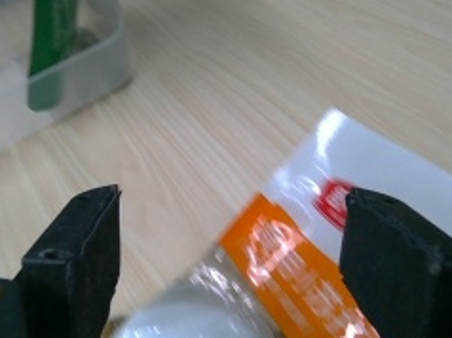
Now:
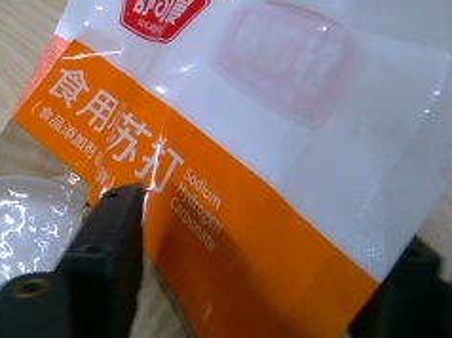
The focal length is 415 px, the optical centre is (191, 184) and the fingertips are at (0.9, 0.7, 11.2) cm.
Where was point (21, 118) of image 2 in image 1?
[227, 245]
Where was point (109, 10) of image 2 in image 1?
[306, 189]
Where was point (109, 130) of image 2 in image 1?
[298, 282]
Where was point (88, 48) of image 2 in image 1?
[285, 209]
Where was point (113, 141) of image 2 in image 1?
[310, 295]
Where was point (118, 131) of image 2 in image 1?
[316, 290]
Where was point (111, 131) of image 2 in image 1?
[302, 285]
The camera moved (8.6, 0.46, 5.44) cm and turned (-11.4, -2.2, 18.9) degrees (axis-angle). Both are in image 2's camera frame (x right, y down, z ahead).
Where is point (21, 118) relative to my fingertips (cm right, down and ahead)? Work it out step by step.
Same point in image 1: (227, 245)
Lens distortion: small
Without the rotation = (227, 245) rotated by (11.4, 2.2, -18.9) degrees = (247, 146)
Disparity in x = 247 - 21 = 226 px
Pixels from centre = 247 - 191 = 56 px
Depth = (focal length * move right - pixels from centre * move ahead) / disparity = (415 * 8.6 - 56 * 5.44) / 226 = (3569 - 304.64) / 226 = 3264.36 / 226 = 14.4 cm
Right of the camera = (x - centre x) * depth / focal length = (21 - 191) * 14.4 / 415 = -5.9 cm
Down from the camera = (y - centre y) * depth / focal length = (118 - 184) * 14.4 / 415 = -2.3 cm
From the fingertips = (right, down, depth) - fingertips = (-5.9, -2.3, 14.4) - (0.9, 0.7, 11.2) = (-6.8, -3.0, 3.2) cm
Would the fingertips close on that exact spot? no
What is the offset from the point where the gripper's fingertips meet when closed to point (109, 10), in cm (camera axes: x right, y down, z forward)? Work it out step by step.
Same point in image 1: (306, 189)
Lens distortion: small
Without the rotation = (306, 189) rotated by (11.4, 2.2, -18.9) degrees = (308, 64)
Disparity in x = 308 - 109 = 199 px
Pixels from centre = 308 - 191 = 117 px
Depth = (focal length * move right - pixels from centre * move ahead) / disparity = (415 * 8.6 - 117 * 5.44) / 199 = (3569 - 636.48) / 199 = 2932.52 / 199 = 14.7 cm
Right of the camera = (x - centre x) * depth / focal length = (109 - 191) * 14.7 / 415 = -2.9 cm
Down from the camera = (y - centre y) * depth / focal length = (10 - 184) * 14.7 / 415 = -6.2 cm
From the fingertips = (right, down, depth) - fingertips = (-2.9, -6.2, 14.7) - (0.9, 0.7, 11.2) = (-3.8, -6.9, 3.5) cm
Would the fingertips close on that exact spot? no
